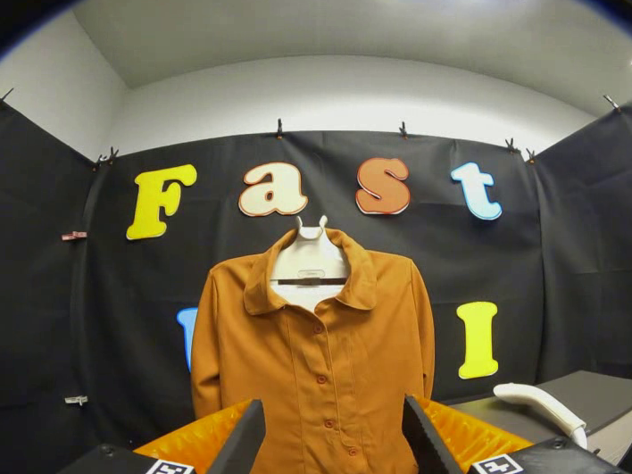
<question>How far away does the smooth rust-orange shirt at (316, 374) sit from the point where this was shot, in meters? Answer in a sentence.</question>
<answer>The range from the camera to the smooth rust-orange shirt at (316, 374) is 0.409 m.</answer>
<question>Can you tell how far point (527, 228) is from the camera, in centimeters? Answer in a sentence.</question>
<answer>Measured from the camera, point (527, 228) is 101.3 cm away.</answer>
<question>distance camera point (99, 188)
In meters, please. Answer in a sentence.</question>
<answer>Measured from the camera, point (99, 188) is 1.017 m away.</answer>
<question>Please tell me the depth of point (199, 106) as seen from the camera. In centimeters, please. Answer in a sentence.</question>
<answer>From where the picture was taken, point (199, 106) is about 125.1 cm away.</answer>
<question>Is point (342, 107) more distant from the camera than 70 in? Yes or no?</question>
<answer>No</answer>
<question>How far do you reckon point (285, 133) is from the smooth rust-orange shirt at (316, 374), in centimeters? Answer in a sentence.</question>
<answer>As the crow flies, point (285, 133) to the smooth rust-orange shirt at (316, 374) is 101.3 cm.</answer>
